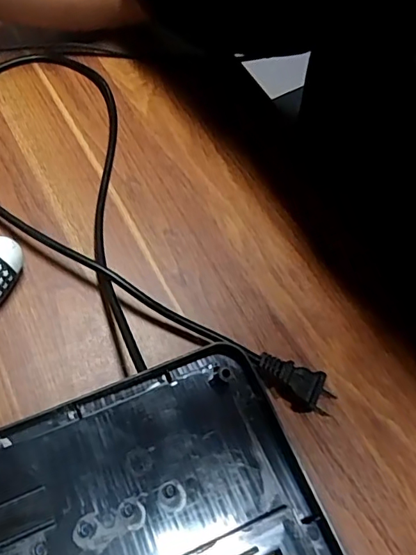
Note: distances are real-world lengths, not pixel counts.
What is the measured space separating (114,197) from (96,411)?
0.590ft

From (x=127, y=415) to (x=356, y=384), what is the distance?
0.17 metres

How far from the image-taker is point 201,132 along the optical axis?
0.41m

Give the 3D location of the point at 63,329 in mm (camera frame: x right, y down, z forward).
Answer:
(-100, 35, 313)

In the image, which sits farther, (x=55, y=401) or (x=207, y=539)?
(x=55, y=401)

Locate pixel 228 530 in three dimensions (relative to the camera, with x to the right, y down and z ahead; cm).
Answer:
(0.7, 11.8, 23.5)

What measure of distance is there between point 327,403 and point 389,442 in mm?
44

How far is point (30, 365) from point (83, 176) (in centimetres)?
15.3

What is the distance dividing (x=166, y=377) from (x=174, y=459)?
4.0 centimetres

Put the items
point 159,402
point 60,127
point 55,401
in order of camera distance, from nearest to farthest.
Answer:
point 159,402 → point 55,401 → point 60,127

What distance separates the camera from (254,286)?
35.8cm

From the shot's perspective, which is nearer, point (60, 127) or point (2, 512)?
point (2, 512)

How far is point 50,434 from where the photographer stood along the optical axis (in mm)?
231

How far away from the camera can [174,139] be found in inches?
15.59

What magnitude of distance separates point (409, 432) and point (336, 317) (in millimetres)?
83

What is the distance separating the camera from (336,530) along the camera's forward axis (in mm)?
308

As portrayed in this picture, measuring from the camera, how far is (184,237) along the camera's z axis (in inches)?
14.24

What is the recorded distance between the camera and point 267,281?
1.188ft

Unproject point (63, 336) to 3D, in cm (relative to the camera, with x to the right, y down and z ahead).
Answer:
(-9.9, 4.0, 31.2)

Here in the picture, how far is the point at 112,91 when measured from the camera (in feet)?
1.33

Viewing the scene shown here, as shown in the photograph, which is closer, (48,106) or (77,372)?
(77,372)

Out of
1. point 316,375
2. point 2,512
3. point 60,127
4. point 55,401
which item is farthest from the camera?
point 60,127

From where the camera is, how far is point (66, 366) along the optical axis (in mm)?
304
